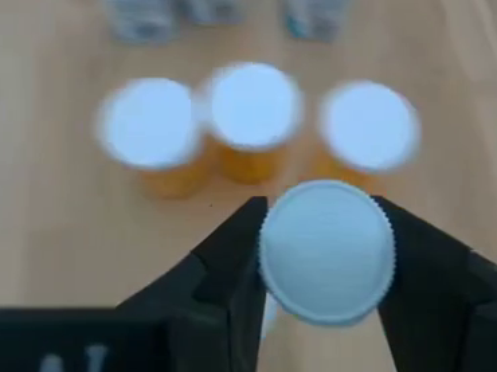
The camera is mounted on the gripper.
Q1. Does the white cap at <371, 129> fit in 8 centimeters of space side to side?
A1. yes

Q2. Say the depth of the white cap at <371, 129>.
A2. roughly 0.205 meters

